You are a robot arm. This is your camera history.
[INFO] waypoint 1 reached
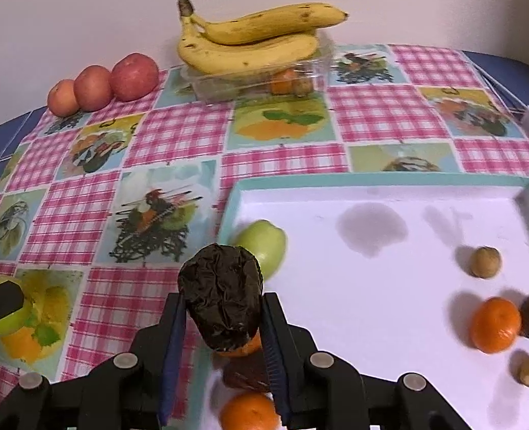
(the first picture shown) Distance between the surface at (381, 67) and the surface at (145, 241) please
around 38.0 cm
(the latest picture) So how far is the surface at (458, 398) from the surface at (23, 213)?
around 50.2 cm
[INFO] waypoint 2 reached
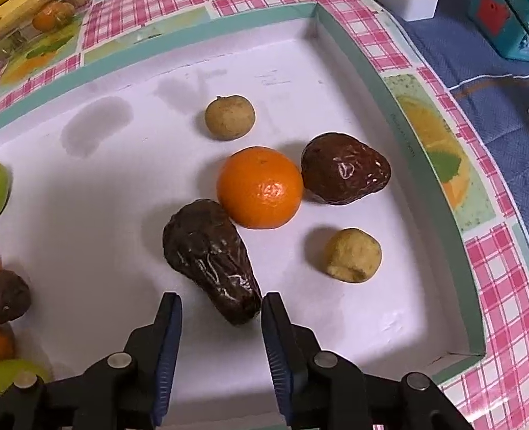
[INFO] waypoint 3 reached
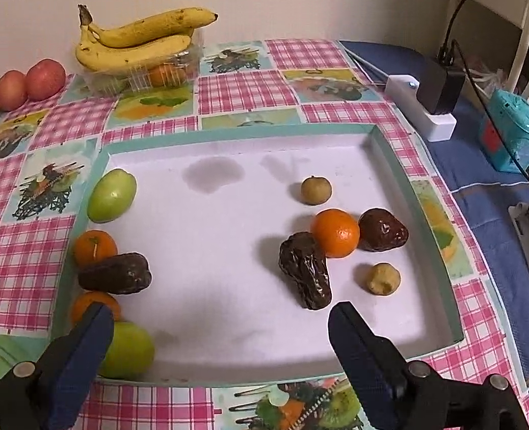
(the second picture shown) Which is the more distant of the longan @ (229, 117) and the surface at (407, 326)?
the longan @ (229, 117)
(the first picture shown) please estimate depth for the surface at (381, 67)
around 38.6 cm
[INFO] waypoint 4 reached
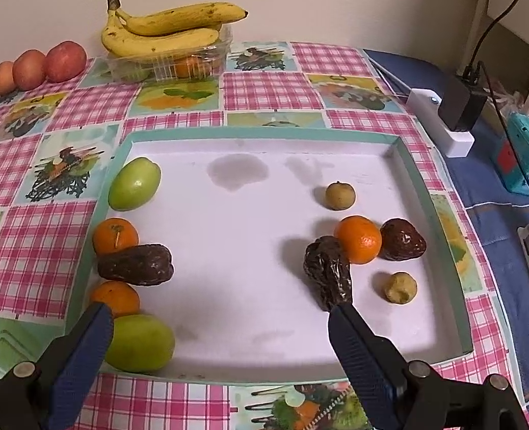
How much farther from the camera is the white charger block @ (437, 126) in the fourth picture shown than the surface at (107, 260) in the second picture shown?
19.9 cm
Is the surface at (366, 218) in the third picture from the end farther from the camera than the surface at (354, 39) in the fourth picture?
no
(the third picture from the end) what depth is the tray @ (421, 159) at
around 13.6 cm
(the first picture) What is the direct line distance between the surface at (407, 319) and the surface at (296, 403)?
around 15.9 cm
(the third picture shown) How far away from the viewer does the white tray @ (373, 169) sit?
around 30.4 cm
